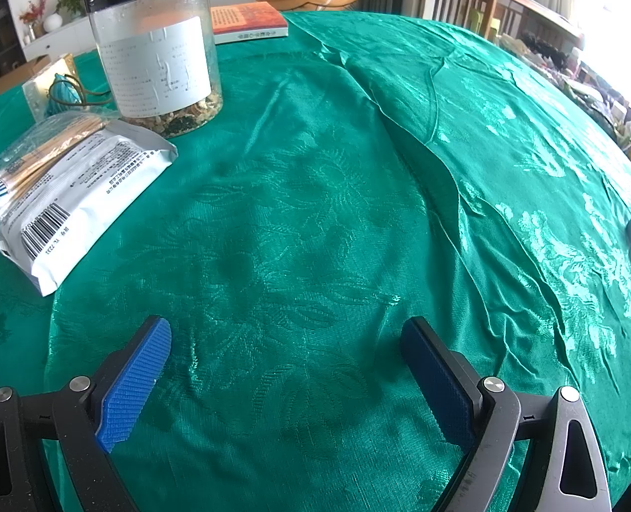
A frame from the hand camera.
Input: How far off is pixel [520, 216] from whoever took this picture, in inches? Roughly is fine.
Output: roughly 6 in
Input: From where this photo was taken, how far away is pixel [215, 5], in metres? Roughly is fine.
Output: roughly 1.74 m
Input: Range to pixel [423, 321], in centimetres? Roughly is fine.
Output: roughly 10 cm
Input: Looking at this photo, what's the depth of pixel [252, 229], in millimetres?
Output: roughly 145 mm
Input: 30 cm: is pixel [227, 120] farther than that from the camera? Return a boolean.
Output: false
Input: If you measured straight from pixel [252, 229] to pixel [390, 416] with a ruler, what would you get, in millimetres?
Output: roughly 104 mm
